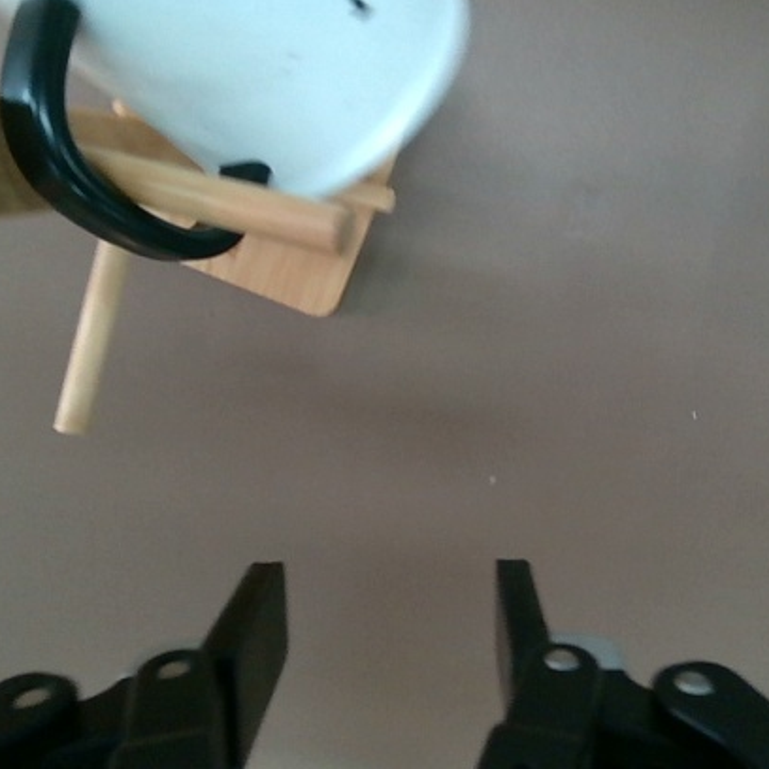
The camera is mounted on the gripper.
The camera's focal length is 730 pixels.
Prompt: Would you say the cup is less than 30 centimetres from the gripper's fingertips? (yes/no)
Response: Yes.

